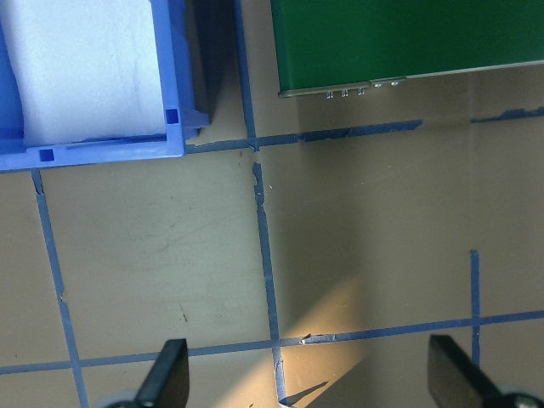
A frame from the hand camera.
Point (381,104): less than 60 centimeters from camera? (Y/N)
Y
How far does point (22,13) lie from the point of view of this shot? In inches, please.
14.6 inches
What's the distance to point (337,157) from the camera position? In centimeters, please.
43.4 centimeters
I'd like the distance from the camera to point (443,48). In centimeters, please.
34.7 centimeters
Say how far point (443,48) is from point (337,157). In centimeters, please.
14.6 centimeters
